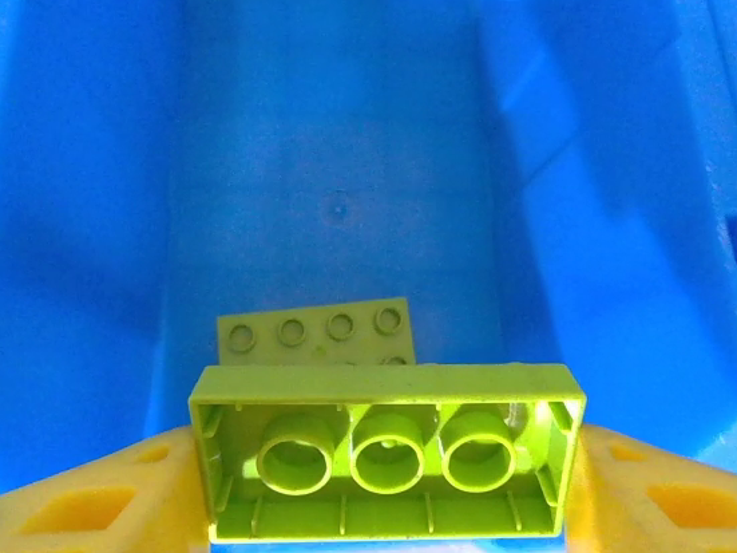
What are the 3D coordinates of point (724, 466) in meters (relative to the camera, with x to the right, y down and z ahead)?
(0.072, 0.039, 0.105)

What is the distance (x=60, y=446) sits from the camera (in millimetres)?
121

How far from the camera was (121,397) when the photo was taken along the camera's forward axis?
155mm

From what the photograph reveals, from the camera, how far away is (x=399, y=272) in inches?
8.04

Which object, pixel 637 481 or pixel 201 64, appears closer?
pixel 637 481

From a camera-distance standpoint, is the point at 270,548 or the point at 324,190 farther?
the point at 324,190

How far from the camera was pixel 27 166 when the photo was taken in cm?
10.7

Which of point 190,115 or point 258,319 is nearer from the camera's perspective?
point 258,319

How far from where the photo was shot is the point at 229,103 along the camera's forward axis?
0.214 m

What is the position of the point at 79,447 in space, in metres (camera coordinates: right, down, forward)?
(-0.070, 0.042, 0.130)

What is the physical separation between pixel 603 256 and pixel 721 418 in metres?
0.053

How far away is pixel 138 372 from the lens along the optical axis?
0.551 feet

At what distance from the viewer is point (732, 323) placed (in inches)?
3.88

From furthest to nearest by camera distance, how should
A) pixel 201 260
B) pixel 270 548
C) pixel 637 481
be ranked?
pixel 201 260
pixel 270 548
pixel 637 481

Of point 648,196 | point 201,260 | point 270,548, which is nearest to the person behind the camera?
point 648,196

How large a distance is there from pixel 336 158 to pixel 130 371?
11.1 centimetres

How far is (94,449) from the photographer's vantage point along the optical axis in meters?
0.137

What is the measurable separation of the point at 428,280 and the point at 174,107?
0.120m

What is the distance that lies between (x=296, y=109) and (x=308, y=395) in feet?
0.533

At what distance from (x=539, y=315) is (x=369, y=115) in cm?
10.9

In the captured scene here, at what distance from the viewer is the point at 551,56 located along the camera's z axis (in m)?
0.173

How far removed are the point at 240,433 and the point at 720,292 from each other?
0.095m

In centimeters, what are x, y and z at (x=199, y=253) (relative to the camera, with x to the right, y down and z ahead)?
(-6.2, -0.9, 19.6)
